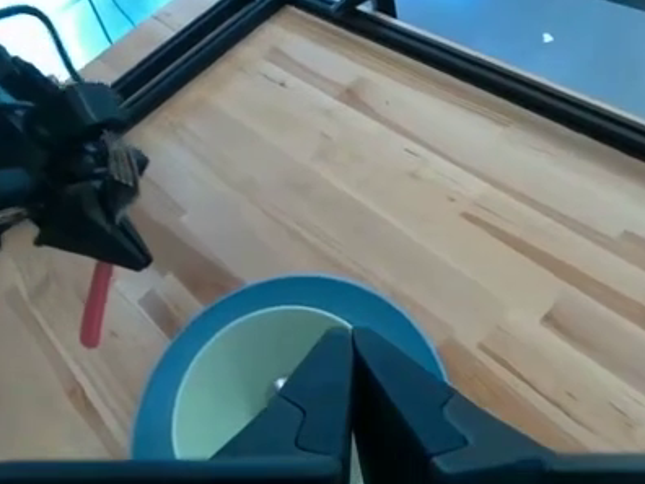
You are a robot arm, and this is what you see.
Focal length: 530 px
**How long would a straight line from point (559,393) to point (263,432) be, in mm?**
390 mm

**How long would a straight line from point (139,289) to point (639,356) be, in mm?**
442 mm

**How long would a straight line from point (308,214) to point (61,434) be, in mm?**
307 mm

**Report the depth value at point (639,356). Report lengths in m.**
0.398 m

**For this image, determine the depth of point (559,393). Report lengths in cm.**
39.5 cm

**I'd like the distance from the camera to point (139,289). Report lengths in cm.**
52.7 cm

